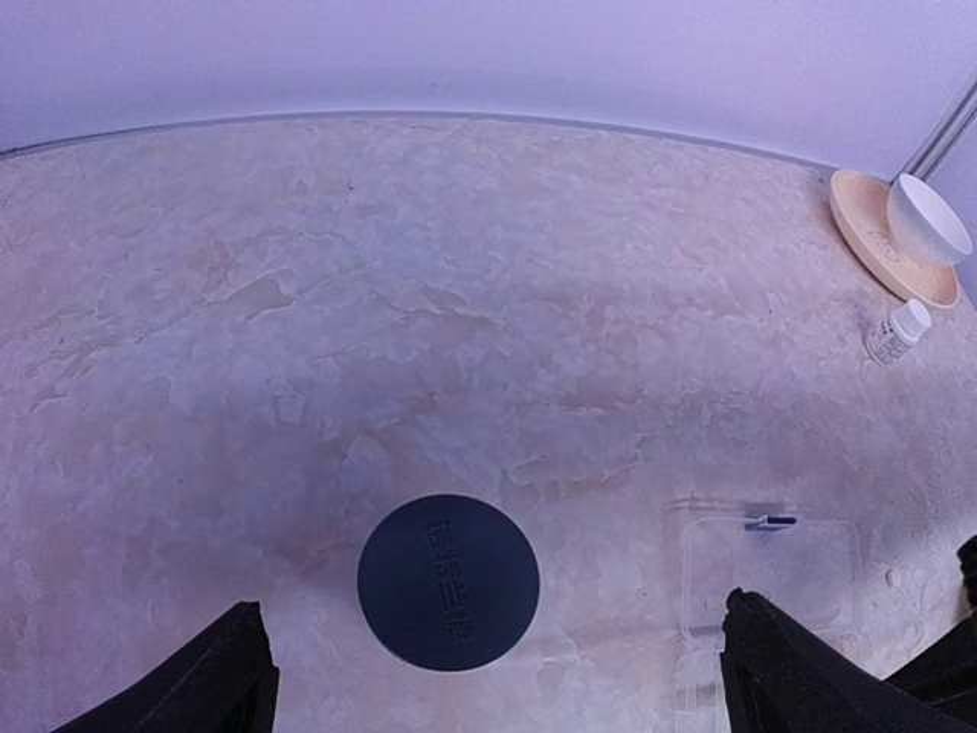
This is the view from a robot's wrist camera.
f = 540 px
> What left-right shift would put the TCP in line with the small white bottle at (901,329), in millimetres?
right 334 mm
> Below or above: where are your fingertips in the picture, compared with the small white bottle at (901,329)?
below
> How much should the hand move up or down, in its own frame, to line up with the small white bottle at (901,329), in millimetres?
down 39 mm
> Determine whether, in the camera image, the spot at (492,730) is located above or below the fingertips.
below
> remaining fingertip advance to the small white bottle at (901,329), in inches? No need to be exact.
10 in
